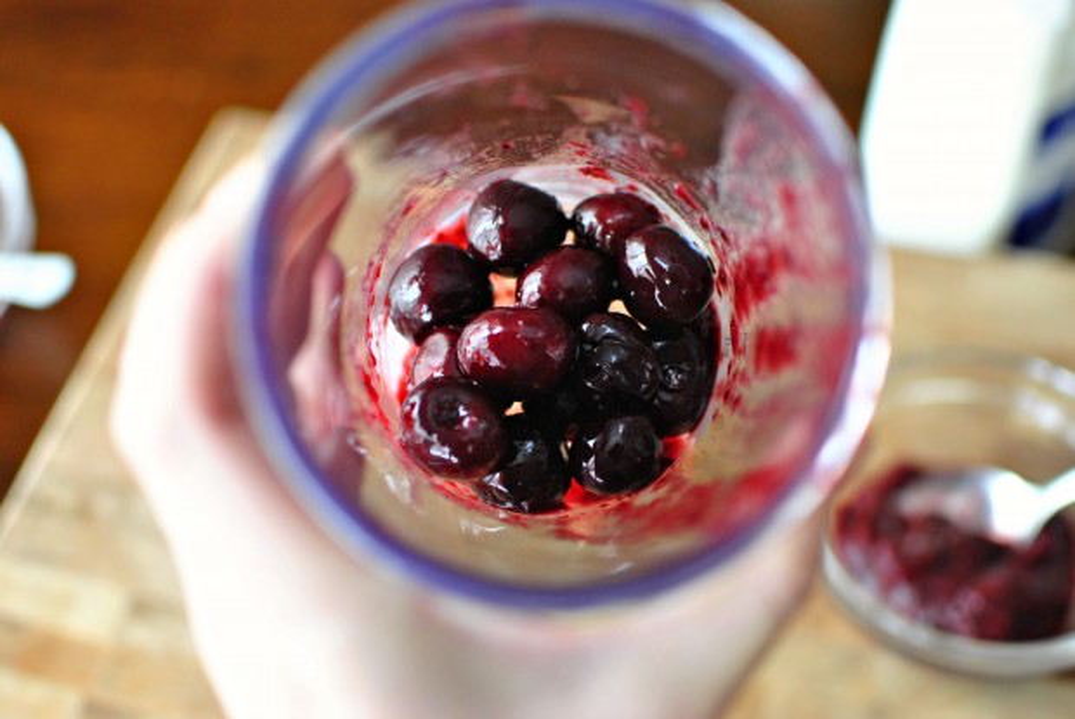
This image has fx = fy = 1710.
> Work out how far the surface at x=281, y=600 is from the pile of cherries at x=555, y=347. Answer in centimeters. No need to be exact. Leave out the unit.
7
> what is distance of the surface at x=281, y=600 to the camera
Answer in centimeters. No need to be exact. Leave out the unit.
30
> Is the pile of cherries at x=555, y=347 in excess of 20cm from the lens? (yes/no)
Yes.
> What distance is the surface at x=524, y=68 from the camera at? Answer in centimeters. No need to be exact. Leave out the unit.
27
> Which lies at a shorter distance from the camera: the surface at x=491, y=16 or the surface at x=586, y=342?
surface at x=491, y=16
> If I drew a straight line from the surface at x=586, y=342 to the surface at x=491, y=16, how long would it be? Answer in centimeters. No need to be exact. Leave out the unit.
7
